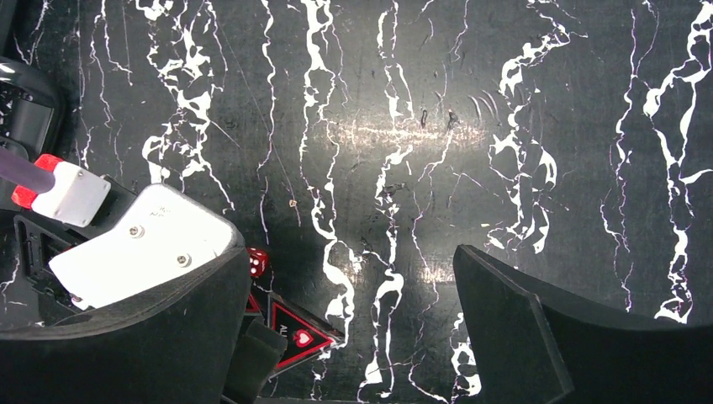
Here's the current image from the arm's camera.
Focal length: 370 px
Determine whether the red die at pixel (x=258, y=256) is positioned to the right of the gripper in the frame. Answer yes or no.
No.
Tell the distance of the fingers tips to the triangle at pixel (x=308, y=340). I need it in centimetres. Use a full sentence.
Measured from the fingertips, the triangle at pixel (x=308, y=340) is 16.9 centimetres away.
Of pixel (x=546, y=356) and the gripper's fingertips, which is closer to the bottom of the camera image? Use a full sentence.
Pixel (x=546, y=356) is nearer the bottom of the camera image than the gripper's fingertips.
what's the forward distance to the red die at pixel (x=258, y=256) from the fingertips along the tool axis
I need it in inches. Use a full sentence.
Looking down the gripper's axis, the fingertips are behind the red die at pixel (x=258, y=256) by 2.7 inches.
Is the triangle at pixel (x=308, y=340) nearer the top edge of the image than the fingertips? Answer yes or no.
No.
